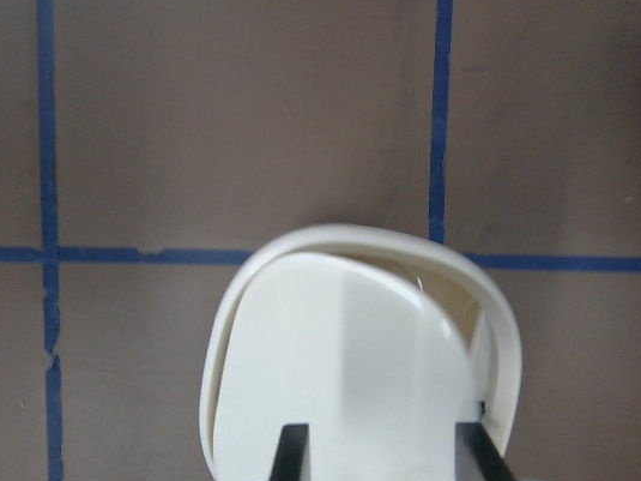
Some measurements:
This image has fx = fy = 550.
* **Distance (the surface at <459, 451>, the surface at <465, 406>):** 6.7 centimetres
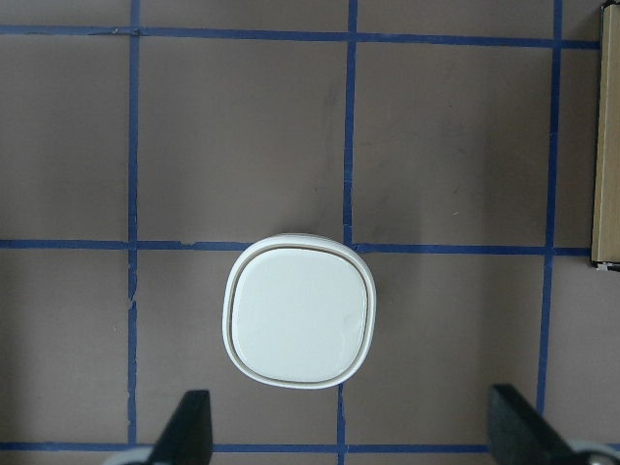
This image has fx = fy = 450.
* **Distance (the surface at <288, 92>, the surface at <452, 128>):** 19.2 centimetres
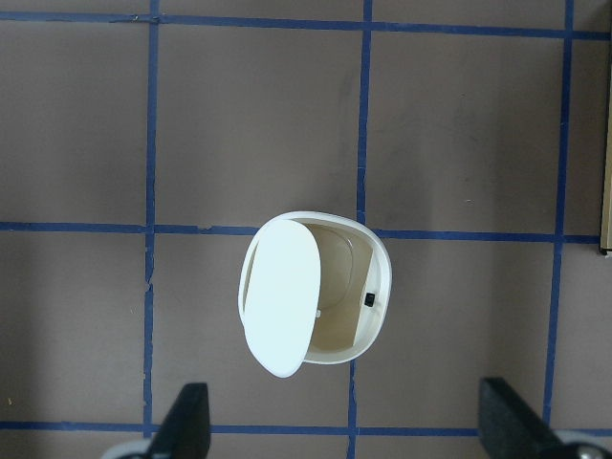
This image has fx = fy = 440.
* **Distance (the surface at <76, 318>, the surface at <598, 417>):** 64.8 centimetres
